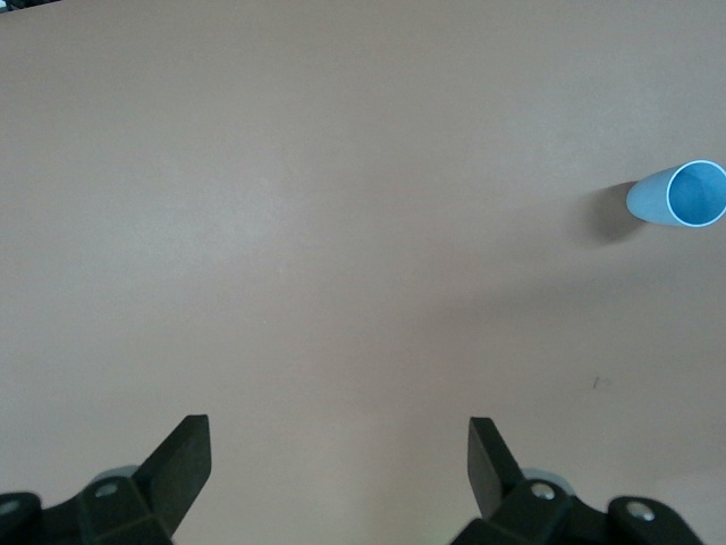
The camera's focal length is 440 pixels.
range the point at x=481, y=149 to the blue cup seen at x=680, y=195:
27.0 centimeters.
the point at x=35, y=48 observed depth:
59.5 centimeters.
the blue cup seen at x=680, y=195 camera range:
58.3 centimeters.
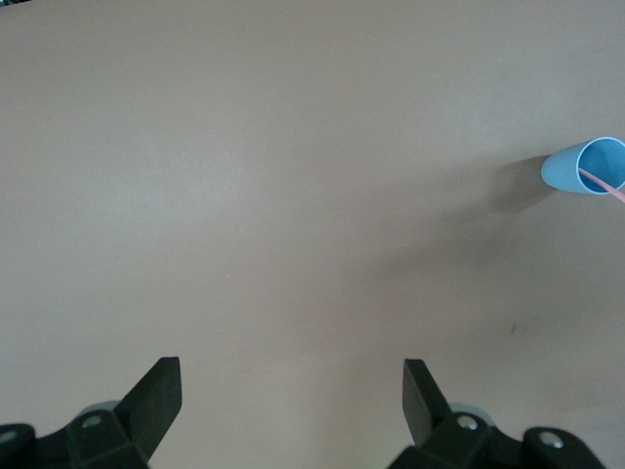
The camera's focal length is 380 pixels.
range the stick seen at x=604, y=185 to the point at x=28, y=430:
64.6 centimeters.
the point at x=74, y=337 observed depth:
64.8 centimeters.
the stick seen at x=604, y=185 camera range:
51.9 centimeters.
